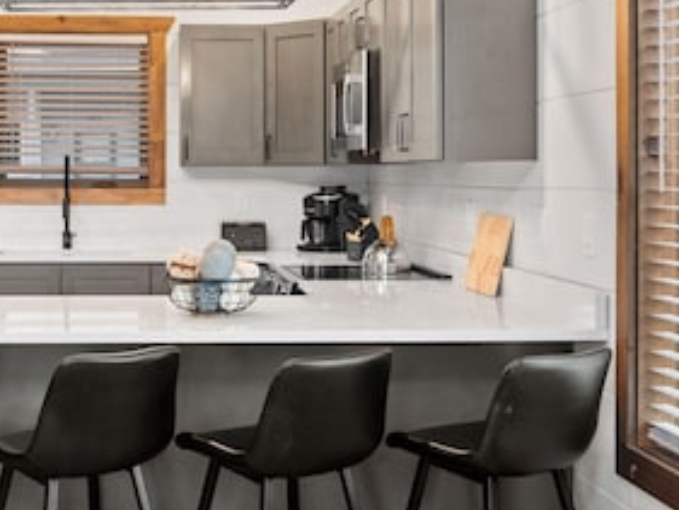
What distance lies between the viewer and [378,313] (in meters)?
3.45

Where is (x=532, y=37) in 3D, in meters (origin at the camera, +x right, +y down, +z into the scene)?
(0.62, -0.70, 3.74)

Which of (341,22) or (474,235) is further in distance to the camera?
(341,22)

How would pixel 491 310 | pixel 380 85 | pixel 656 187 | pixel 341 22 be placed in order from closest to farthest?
pixel 656 187, pixel 491 310, pixel 380 85, pixel 341 22

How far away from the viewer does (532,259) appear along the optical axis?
3.84 meters

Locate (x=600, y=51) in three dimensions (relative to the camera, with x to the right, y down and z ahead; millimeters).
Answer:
(716, -566, 3248)

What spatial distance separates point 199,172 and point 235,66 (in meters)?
0.64

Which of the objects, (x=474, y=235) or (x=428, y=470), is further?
(x=474, y=235)

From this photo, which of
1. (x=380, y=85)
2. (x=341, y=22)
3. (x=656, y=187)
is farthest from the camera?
(x=341, y=22)

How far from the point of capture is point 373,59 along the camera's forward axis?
451cm

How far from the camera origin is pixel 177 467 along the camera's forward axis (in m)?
3.30

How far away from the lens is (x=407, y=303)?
12.3ft

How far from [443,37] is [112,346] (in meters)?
1.45

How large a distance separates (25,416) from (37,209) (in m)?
3.04

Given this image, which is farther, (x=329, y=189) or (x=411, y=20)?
(x=329, y=189)

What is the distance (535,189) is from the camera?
3.82 m

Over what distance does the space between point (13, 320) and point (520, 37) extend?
1.85 meters

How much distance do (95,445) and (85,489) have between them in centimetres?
57

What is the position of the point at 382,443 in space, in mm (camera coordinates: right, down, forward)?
(117, 535, 3311)

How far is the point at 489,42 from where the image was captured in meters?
3.70

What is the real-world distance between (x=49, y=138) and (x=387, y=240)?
2.07m

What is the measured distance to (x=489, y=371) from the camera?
3434 mm

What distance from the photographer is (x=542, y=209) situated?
3751 mm
